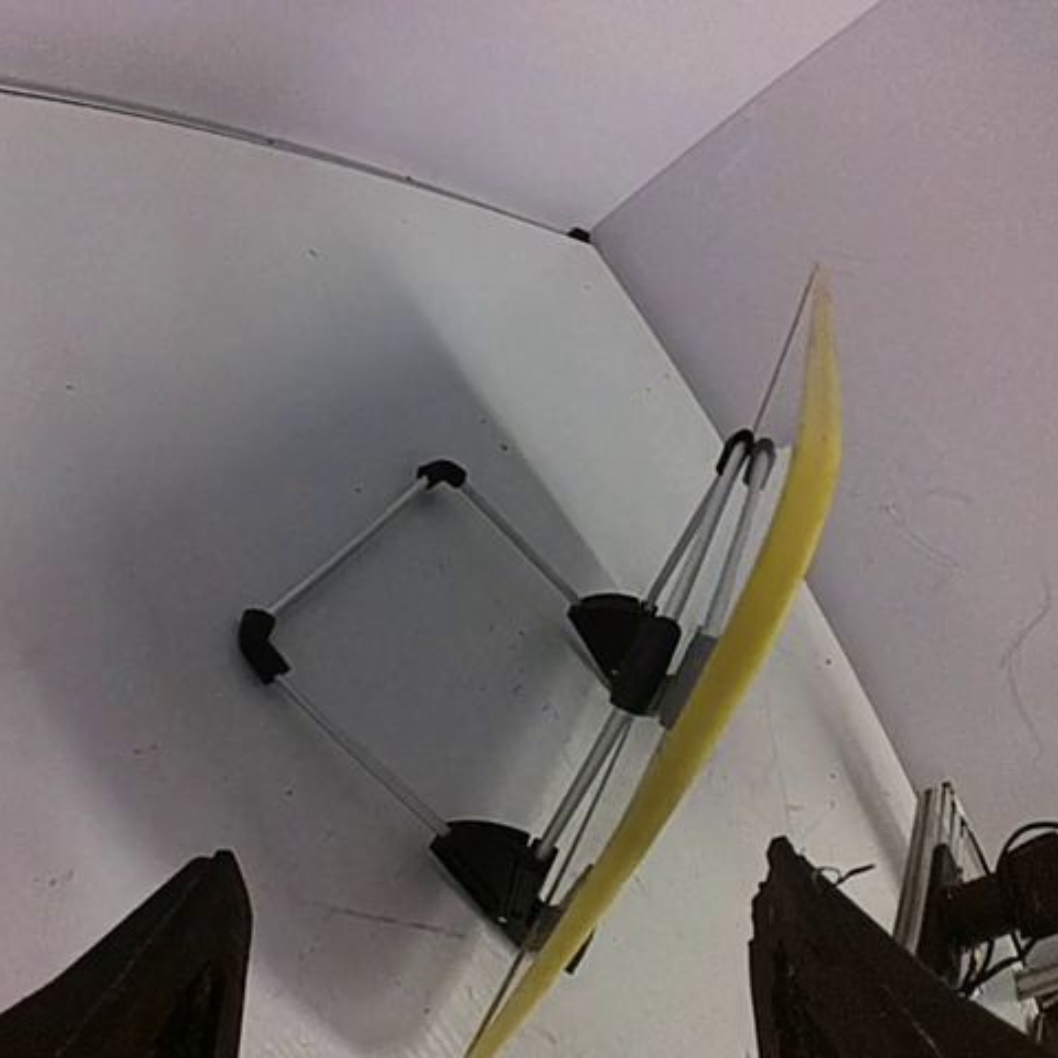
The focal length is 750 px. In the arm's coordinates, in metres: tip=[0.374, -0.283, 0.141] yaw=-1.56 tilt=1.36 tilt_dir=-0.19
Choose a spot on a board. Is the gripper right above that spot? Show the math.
Board: pixel (801, 512)
Where the gripper would land: (158, 979)
Offset right in the image: about -0.009 m (measured parallel to the ground, though from here the point appears right of the landing spot)
Offset up in the image: about 0.025 m
Image right, in the arm's axes = (cos(yaw), sin(yaw)) = (cos(-1.56), sin(-1.56)) = (0.011, -1.000)
Image up, in the arm's axes = (-sin(yaw), cos(yaw)) = (1.000, 0.011)
Move = offset right * image right + offset up * image up = -0.009 * (0.011, -1.000) + 0.025 * (1.000, 0.011) = (0.025, 0.009) m
New position = tip + move = (0.374, -0.283) + (0.025, 0.009) = (0.399, -0.274) m
Distance to move = sqrt(0.025^2 + 0.009^2) = 0.027 m
Lined up (within 0.02 m)? 0.027 >= 0.02, so no
